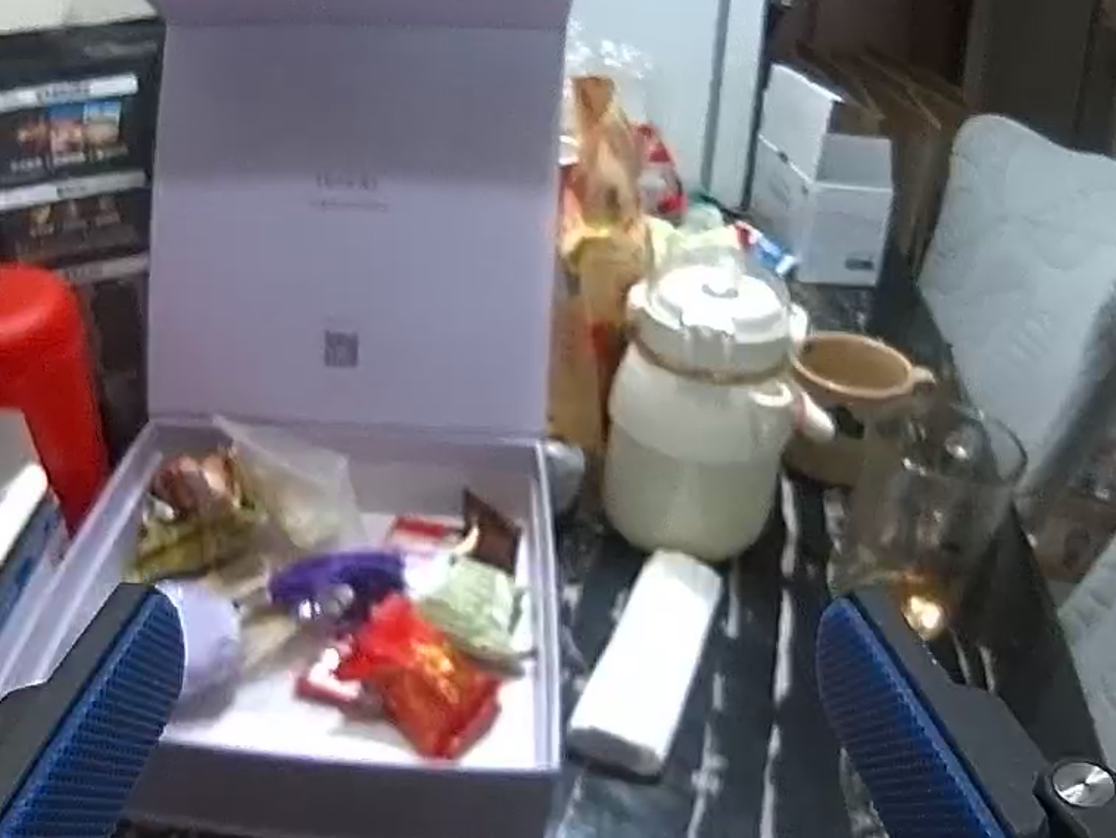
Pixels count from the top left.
If a divider is placed between the red packet at (433, 694) and the red canister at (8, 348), on which side of it in the image does the red packet at (433, 694) end up, left or right? Right.
If I push the red canister from its right side, will it move toward the centre or away from the centre of the photo? Away from the centre.
Which side of the image, left or right, is nearer to the box at (352, 168)? Left.
